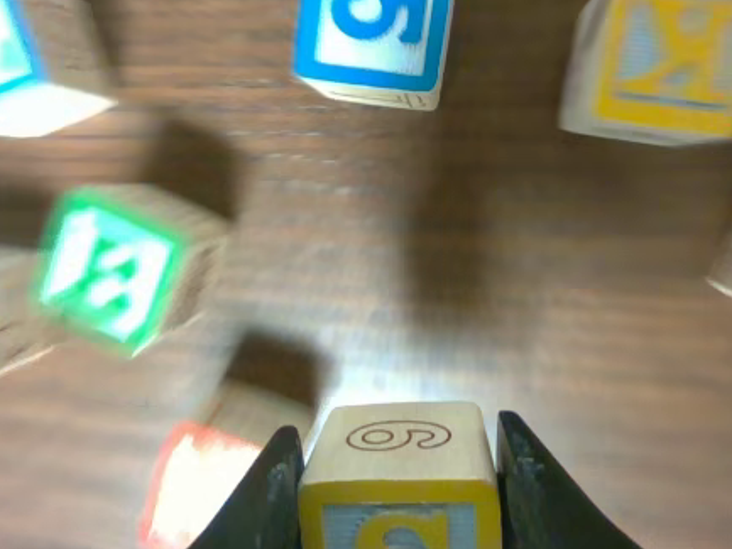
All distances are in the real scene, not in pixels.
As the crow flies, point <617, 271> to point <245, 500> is 11.2 centimeters.
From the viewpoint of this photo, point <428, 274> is 14.9 centimeters away.
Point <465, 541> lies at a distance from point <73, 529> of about 15.4 centimeters.
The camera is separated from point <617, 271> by 14.1 centimeters.
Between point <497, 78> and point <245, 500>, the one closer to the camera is point <245, 500>.
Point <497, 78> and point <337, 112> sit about 4.2 centimeters from each other.
